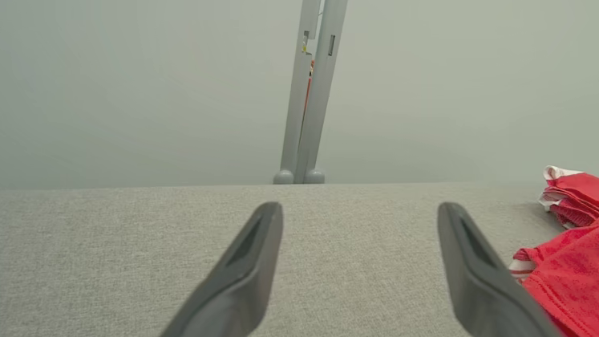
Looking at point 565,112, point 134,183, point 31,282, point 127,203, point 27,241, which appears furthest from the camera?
point 565,112

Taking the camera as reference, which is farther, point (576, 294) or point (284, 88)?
point (284, 88)

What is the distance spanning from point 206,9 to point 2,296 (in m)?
0.48

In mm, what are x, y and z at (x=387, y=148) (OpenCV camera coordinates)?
(189, -42, 821)

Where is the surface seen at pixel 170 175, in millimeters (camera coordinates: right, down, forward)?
(-225, 13, 717)

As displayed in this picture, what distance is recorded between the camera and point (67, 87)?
613 mm

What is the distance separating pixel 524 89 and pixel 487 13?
0.21 m

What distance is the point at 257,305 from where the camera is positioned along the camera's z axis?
0.08 metres

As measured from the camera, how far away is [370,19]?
69.3 centimetres

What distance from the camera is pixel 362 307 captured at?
28.2 cm

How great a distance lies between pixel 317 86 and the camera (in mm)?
722

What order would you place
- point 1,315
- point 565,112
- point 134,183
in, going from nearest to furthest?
point 1,315, point 134,183, point 565,112

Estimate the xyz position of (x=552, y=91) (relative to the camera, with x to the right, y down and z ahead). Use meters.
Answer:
(0.588, -0.182, 0.855)

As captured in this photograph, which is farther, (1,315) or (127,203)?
(127,203)

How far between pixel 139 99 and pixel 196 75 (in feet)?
0.31

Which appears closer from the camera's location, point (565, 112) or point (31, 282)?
point (31, 282)

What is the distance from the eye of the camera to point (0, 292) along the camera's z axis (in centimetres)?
26.0

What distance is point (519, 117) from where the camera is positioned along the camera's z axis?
867 mm

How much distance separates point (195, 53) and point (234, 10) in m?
0.09

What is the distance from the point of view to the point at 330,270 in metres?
0.32

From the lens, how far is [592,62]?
0.85m

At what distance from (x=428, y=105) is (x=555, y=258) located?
0.54 m

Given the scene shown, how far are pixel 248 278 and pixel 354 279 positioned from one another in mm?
246
